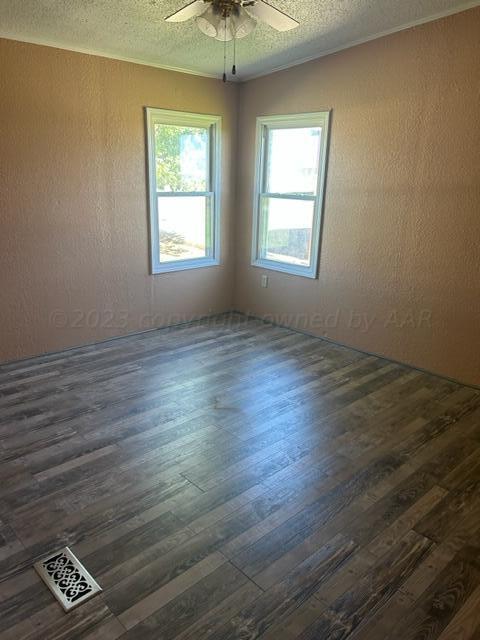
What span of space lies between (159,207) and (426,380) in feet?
9.62

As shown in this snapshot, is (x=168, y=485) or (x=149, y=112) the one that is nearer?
(x=168, y=485)

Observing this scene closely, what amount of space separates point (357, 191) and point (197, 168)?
173cm

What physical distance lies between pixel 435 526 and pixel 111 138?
377cm

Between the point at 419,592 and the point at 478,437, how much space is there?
53.4 inches

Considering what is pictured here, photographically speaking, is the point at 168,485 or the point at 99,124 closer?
the point at 168,485

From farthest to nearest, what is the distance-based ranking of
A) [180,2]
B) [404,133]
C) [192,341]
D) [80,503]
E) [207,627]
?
[192,341] > [404,133] > [180,2] > [80,503] > [207,627]

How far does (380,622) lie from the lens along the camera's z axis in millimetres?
1626

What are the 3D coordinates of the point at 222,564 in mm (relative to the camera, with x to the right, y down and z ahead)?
(-72, 1002, 1847)

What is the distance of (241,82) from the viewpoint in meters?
4.71

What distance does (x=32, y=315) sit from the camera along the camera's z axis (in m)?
3.85

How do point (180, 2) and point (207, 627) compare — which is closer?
point (207, 627)

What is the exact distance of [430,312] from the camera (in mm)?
3635

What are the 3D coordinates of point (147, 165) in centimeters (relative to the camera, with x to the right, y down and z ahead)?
(-87, -145, 423)

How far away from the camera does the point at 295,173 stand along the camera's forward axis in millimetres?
4516

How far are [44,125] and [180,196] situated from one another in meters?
1.42

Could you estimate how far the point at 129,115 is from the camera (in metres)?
4.02

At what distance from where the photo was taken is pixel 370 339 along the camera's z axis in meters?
4.11

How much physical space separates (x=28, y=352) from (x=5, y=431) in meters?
1.25

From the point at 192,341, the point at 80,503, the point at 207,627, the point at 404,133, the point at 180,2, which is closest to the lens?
the point at 207,627

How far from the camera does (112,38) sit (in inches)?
135

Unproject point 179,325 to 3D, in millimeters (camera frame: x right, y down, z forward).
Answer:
(-653, 59, 4863)

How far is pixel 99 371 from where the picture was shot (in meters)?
3.67
